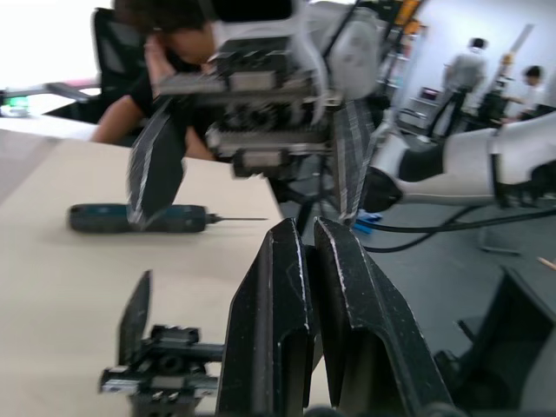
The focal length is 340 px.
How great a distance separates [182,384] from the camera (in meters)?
0.221

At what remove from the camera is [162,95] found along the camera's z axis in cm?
16.0

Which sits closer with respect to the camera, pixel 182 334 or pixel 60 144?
pixel 182 334

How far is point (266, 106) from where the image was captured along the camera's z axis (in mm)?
160

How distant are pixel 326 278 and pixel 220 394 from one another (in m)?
0.030

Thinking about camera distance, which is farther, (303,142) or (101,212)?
(101,212)

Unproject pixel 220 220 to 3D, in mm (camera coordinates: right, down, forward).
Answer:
(-86, 19, 508)

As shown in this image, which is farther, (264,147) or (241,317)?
(264,147)

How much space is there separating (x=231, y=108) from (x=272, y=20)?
44 mm

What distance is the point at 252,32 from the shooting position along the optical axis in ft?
0.508

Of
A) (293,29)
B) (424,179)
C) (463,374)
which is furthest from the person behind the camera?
(463,374)

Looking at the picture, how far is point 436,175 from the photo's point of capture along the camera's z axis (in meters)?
0.306

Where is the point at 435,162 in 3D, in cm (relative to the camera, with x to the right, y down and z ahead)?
(14.1, -4.0, 30.6)

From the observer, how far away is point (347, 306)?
0.199 feet

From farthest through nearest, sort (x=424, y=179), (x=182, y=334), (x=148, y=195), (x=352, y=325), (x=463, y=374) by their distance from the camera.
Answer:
(x=463, y=374) > (x=424, y=179) > (x=182, y=334) > (x=148, y=195) > (x=352, y=325)

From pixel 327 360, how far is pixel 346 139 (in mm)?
94

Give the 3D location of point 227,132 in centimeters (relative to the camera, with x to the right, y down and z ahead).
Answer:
(-2.6, -3.7, 17.0)

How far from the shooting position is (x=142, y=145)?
0.454 ft

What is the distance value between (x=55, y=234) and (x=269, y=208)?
31.9 centimetres

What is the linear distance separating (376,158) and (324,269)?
266mm

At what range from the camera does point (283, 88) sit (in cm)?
15.1

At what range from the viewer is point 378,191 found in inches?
12.83

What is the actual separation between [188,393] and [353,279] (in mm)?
204
